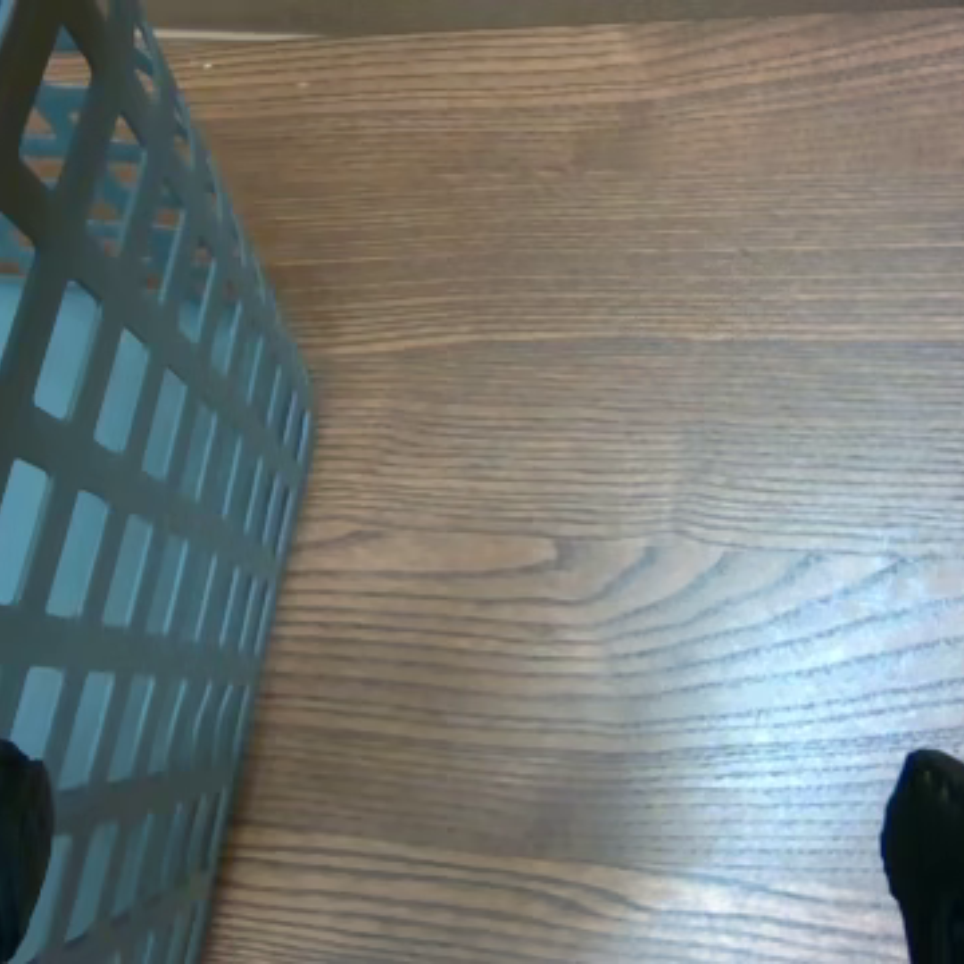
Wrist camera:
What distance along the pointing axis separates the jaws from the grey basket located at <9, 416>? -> 2.6 in
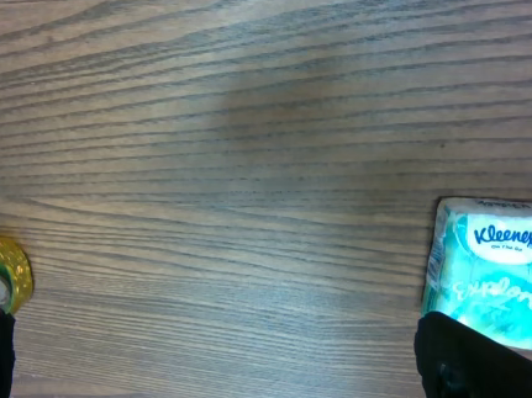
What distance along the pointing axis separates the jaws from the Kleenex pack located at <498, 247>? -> 3.4 in
